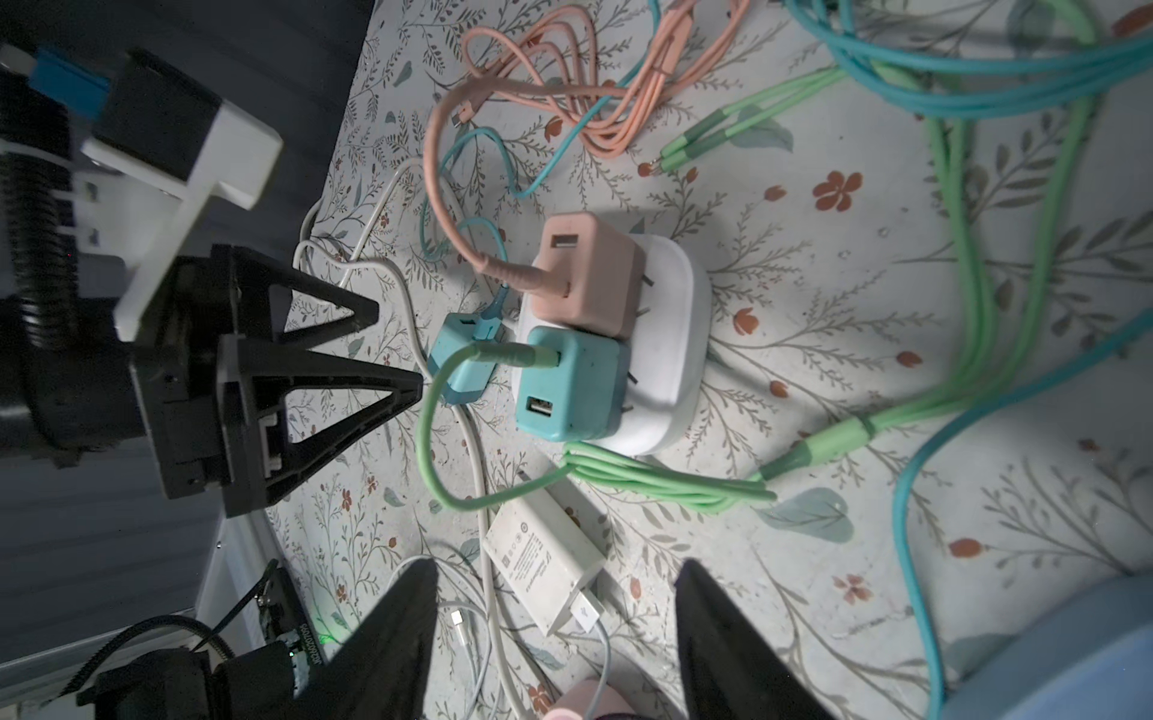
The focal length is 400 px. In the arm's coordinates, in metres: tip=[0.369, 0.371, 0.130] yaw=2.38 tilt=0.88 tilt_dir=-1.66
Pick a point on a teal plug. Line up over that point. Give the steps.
Teal plug: pixel (570, 398)
Spot straight below the gripper: (700, 508)
Offset right in the image ≈ -0.025 m
Offset up in the image ≈ 0.044 m
Image right, in the arm's axes = (cos(yaw), sin(yaw)) = (cos(2.38), sin(2.38)) = (-0.724, 0.690)
Image up, in the arm's axes = (-sin(yaw), cos(yaw)) = (-0.690, -0.724)
Move = offset right * image right + offset up * image up = -0.025 * (-0.724, 0.690) + 0.044 * (-0.690, -0.724) = (-0.012, -0.049) m
Target = tip + move = (0.369, 0.371) + (-0.012, -0.049) = (0.357, 0.322) m
Distance to move = sqrt((-0.012)^2 + (-0.049)^2) = 0.050 m
Lined up to begin with (within 0.02 m)? 0.050 >= 0.02, so no
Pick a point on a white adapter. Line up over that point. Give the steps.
White adapter: pixel (546, 558)
Spot straight below the gripper: (700, 508)
Offset right in the image ≈ -0.076 m
Offset up in the image ≈ -0.029 m
Image right, in the arm's axes = (cos(yaw), sin(yaw)) = (cos(2.38), sin(2.38)) = (-0.724, 0.690)
Image up, in the arm's axes = (-sin(yaw), cos(yaw)) = (-0.690, -0.724)
Move = offset right * image right + offset up * image up = -0.076 * (-0.724, 0.690) + (-0.029) * (-0.690, -0.724) = (0.075, -0.031) m
Target = tip + move = (0.369, 0.371) + (0.075, -0.031) = (0.444, 0.340) m
Distance to move = sqrt(0.075^2 + (-0.031)^2) = 0.081 m
Lined up to begin with (within 0.02 m)? 0.081 >= 0.02, so no
